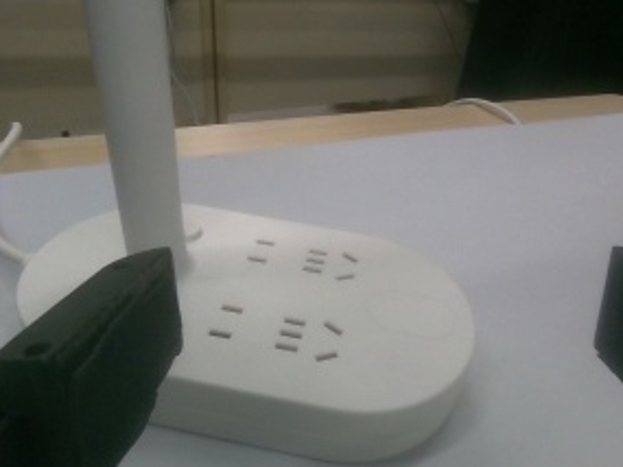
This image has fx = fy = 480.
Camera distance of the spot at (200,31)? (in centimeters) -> Its depth is about 131.2 centimeters.
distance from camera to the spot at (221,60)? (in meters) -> 1.377 meters.
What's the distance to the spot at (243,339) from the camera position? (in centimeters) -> Maybe 16.8 centimeters.
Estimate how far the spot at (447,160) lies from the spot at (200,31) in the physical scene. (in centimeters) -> ~114.0 centimeters
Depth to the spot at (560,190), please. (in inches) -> I'd estimate 13.5 inches.
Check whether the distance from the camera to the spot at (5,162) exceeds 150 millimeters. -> yes
